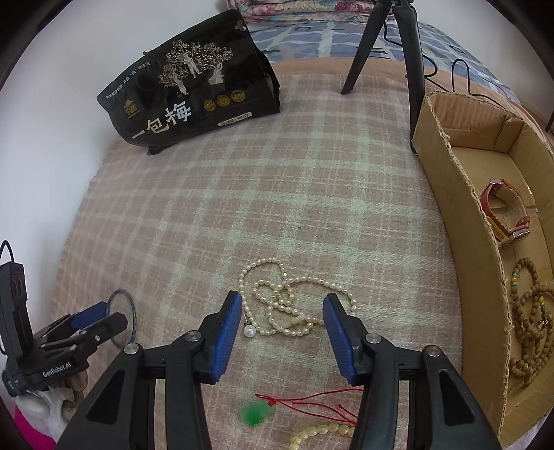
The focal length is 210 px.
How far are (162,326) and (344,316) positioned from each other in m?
0.160

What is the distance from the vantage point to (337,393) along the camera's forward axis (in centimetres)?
11.0

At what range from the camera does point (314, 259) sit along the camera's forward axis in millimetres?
151

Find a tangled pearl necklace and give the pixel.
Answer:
(287, 304)

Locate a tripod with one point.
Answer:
(412, 59)

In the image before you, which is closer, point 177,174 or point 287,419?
point 287,419

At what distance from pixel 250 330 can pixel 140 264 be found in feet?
0.484

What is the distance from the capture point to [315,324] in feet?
0.435

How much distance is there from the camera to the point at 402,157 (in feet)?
0.538

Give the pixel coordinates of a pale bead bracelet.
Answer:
[321,431]

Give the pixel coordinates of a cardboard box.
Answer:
(461,194)

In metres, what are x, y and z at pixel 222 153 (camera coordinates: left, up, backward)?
(0.064, 0.099, -0.223)

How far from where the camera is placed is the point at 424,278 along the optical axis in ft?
0.401

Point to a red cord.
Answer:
[271, 401]

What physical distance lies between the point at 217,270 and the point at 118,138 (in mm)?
491

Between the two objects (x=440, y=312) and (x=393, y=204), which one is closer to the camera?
(x=440, y=312)

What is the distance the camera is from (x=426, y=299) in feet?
0.383

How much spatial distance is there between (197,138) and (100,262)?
0.724 ft

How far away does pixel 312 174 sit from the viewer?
0.179 metres

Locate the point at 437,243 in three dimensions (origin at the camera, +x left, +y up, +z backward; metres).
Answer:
(-0.119, -0.002, -0.128)

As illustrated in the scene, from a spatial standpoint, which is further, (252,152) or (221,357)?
(252,152)

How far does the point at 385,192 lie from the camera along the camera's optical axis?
0.155 m

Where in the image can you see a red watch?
(506, 215)
